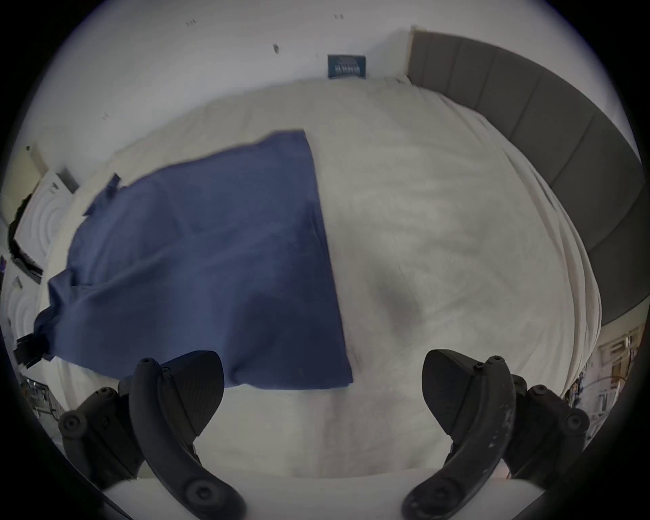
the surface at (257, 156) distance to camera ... 24.9cm
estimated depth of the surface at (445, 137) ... 27.1cm
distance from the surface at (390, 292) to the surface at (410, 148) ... 23.6cm
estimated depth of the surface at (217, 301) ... 15.8cm
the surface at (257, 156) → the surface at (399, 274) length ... 25.2cm
